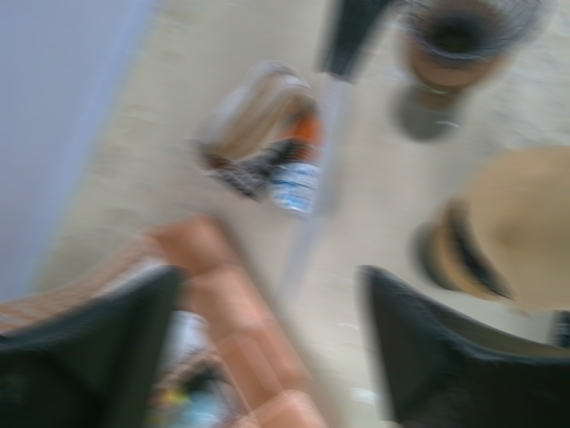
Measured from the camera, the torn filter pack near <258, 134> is 383 millimetres away.
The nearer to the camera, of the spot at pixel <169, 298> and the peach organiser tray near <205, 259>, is the spot at pixel <169, 298>.
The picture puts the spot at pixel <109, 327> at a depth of 87 millimetres.
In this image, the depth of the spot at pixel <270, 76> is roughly 371 millimetres.
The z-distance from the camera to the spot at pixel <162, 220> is 519 millimetres.
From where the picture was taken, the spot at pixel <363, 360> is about 433 millimetres away.
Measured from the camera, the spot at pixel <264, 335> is 434 millimetres away.
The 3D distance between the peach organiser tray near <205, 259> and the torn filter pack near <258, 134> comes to 205 millimetres.
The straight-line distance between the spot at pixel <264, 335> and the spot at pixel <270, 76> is 307 millimetres.
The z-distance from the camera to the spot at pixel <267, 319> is 421 millimetres.
